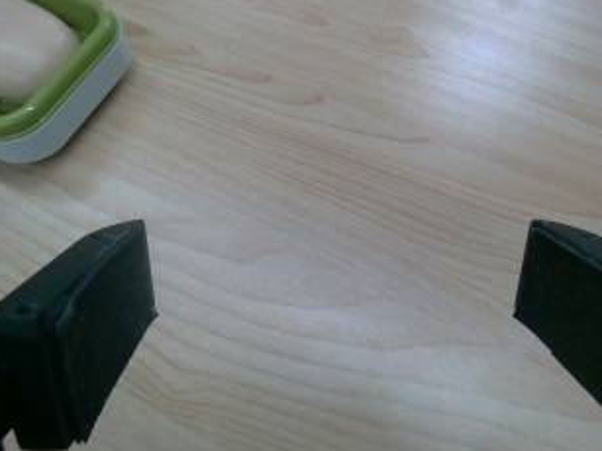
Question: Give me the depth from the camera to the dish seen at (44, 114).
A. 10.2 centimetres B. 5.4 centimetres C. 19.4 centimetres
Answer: C. 19.4 centimetres

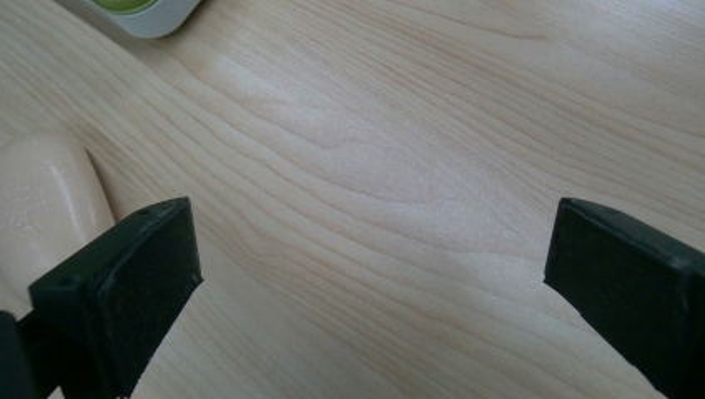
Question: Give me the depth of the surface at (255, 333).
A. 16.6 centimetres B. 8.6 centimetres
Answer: A. 16.6 centimetres

